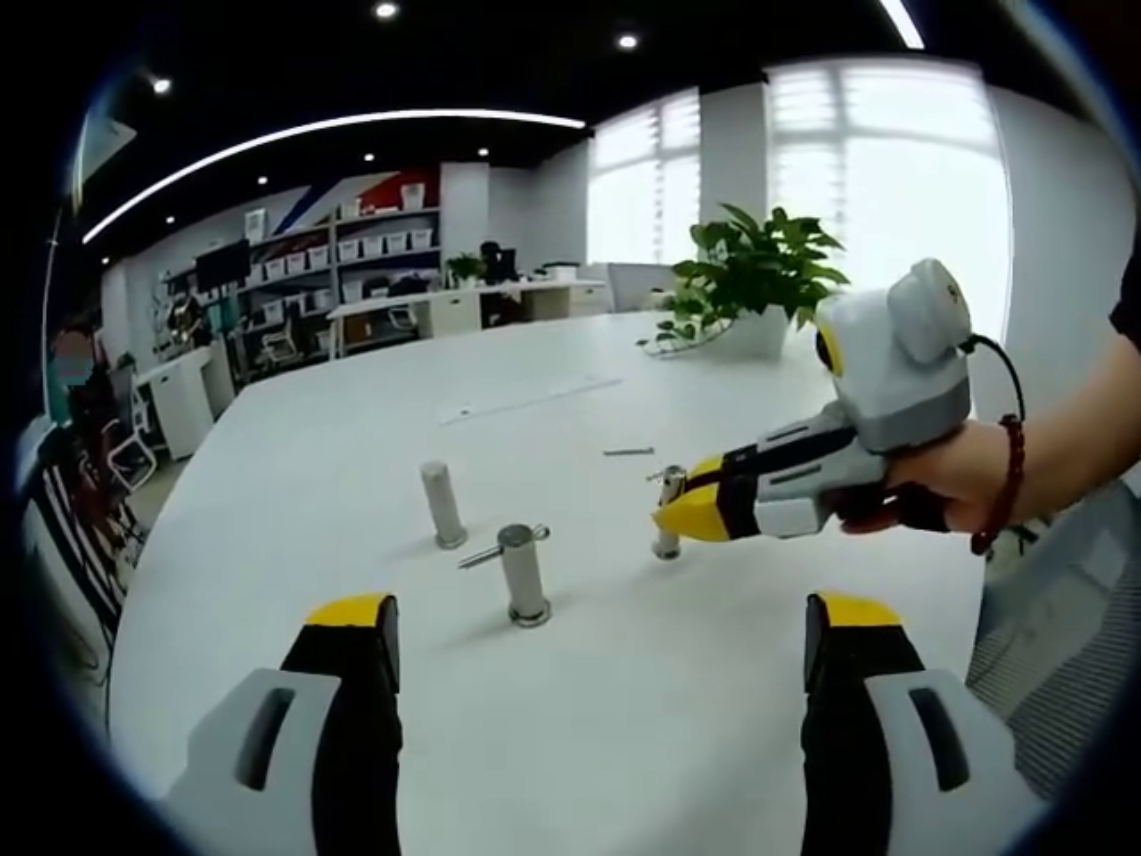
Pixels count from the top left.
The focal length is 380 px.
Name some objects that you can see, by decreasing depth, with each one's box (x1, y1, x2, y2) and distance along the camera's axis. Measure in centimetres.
1. white storage bin: [410, 228, 433, 251], 424.3 cm
2. white storage bin: [385, 232, 408, 255], 406.9 cm
3. white storage bin: [342, 280, 364, 303], 398.1 cm
4. white storage bin: [401, 182, 426, 210], 397.0 cm
5. white storage bin: [362, 235, 385, 257], 390.0 cm
6. white storage bin: [337, 239, 360, 262], 372.9 cm
7. white storage bin: [307, 244, 330, 269], 351.4 cm
8. green potted plant: [446, 253, 487, 287], 310.5 cm
9. white desk: [326, 280, 612, 360], 264.1 cm
10. green potted plant: [656, 203, 849, 358], 71.2 cm
11. metal cylinder: [421, 460, 467, 549], 25.4 cm
12. metal cylinder: [653, 465, 686, 560], 25.0 cm
13. metal cylinder: [497, 524, 551, 628], 19.6 cm

